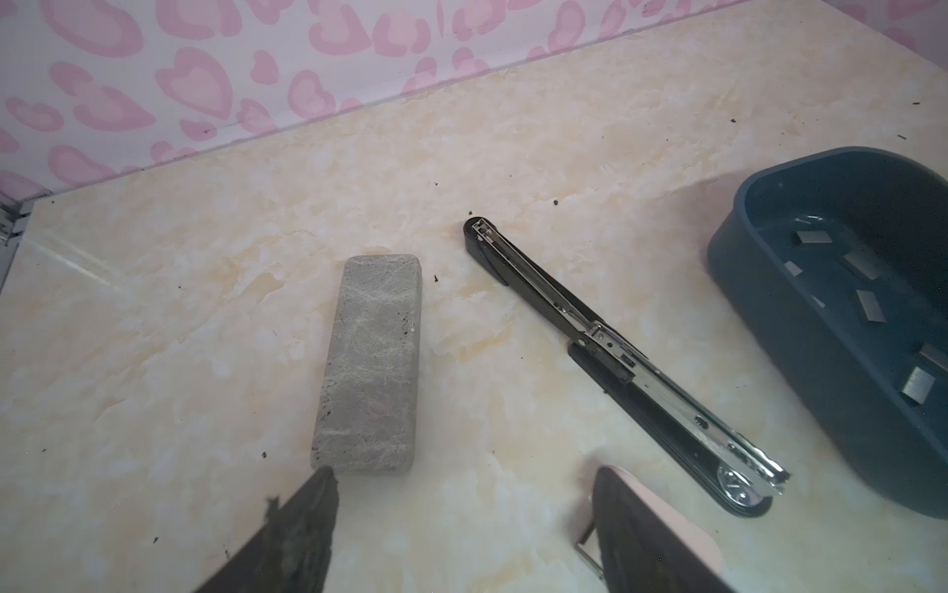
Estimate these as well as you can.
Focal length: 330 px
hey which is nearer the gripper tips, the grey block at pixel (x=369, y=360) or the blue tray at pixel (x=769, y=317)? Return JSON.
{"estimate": "grey block"}
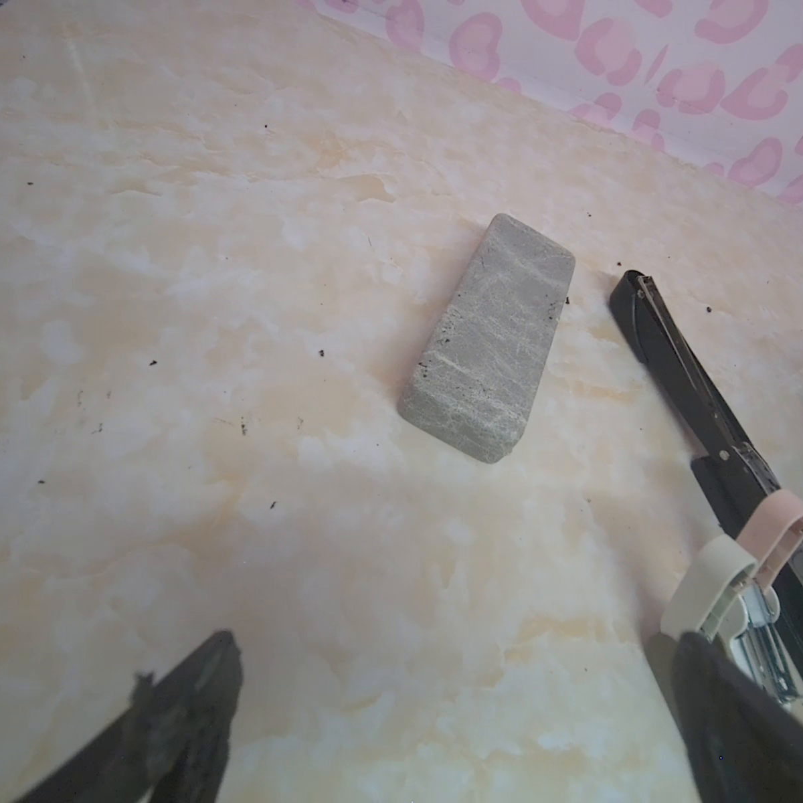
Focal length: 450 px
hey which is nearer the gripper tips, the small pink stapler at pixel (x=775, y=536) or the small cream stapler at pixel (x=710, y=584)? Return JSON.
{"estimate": "small cream stapler"}
